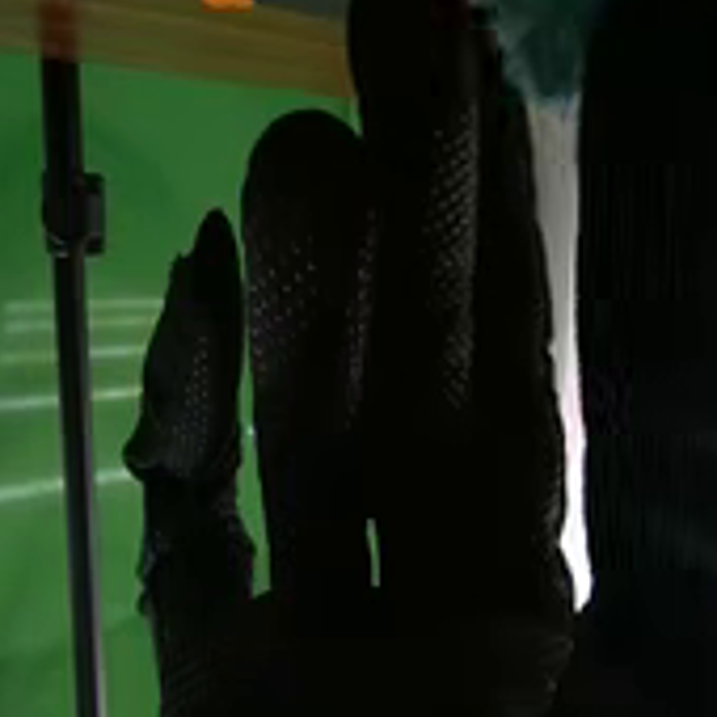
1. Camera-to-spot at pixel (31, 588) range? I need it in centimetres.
112.2 cm.
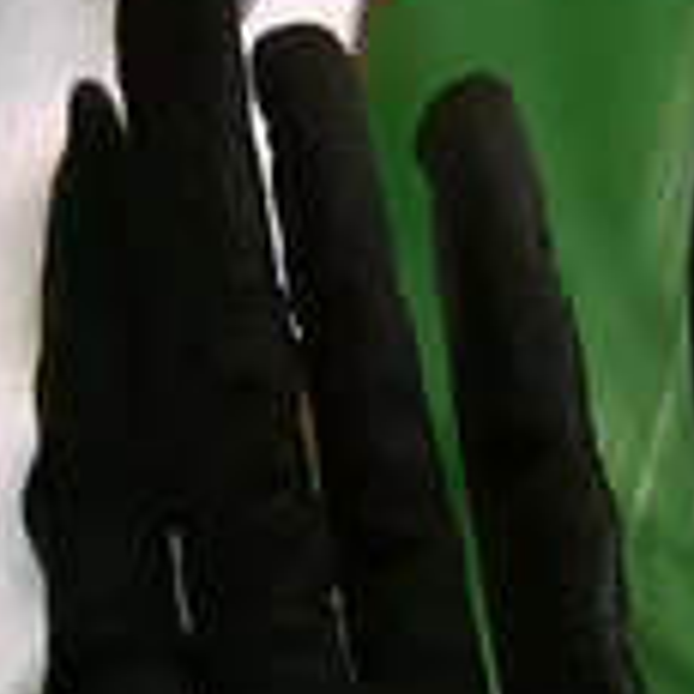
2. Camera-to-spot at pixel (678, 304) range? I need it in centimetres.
124.7 cm.
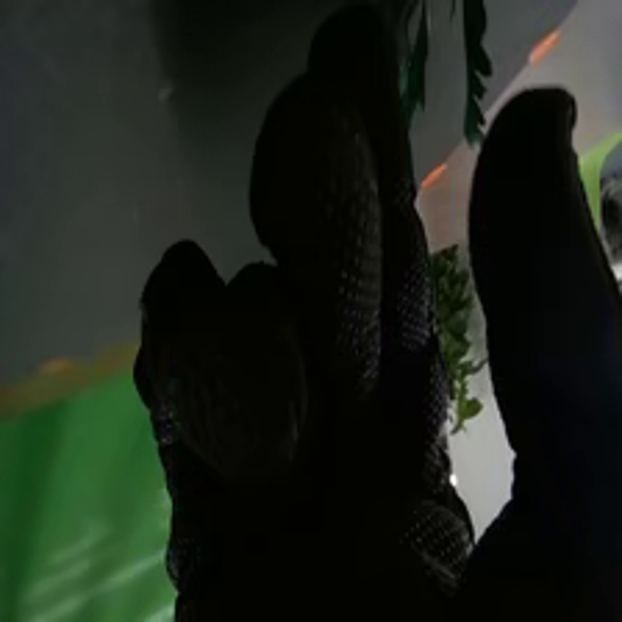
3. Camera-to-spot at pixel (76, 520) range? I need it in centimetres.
111.6 cm.
